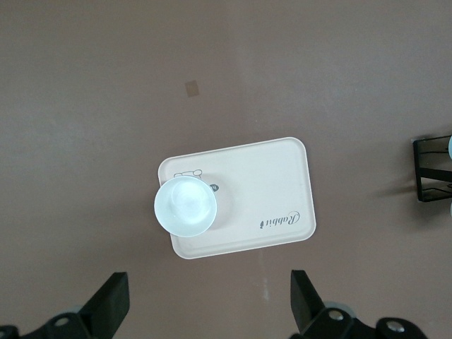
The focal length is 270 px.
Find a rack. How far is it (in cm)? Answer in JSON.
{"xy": [427, 169], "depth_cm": 53.6}
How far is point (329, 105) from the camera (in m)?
0.553
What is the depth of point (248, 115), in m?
0.556
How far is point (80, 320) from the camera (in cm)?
10.5
